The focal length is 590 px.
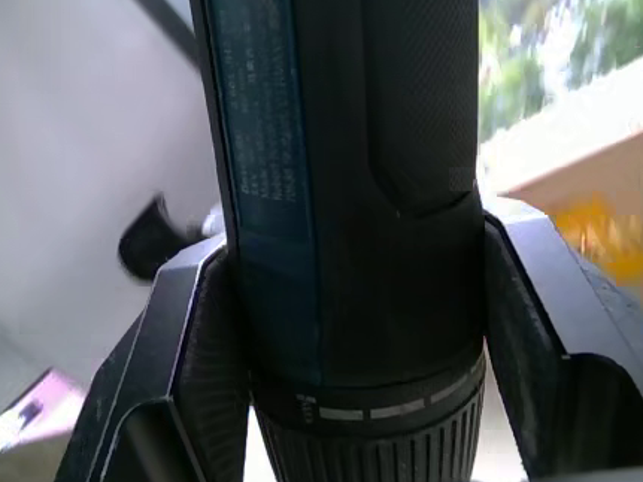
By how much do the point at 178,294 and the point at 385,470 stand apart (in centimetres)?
4.1

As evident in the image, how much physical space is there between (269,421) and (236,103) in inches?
1.98

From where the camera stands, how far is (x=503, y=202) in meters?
0.088

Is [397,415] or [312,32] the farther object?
[397,415]

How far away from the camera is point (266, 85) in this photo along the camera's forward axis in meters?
0.067

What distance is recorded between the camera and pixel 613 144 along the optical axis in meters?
0.343

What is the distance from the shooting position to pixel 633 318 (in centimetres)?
6.5

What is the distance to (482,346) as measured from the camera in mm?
90

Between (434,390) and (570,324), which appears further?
(434,390)

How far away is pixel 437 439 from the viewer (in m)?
0.088

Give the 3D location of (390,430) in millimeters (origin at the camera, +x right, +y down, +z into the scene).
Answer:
(10, 27, 85)

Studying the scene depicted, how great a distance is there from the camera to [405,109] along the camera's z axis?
69 mm

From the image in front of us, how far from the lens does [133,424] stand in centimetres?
6.1

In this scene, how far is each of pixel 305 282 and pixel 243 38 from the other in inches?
1.23

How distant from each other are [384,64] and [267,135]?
16 mm

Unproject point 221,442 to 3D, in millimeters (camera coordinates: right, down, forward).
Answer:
(-13, 25, 75)

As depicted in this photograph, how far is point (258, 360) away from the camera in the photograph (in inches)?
3.43

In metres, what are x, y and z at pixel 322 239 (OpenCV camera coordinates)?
(0.000, 0.000, 0.073)

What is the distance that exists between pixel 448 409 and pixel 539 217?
0.031 m

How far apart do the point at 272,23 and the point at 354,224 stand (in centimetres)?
2.6
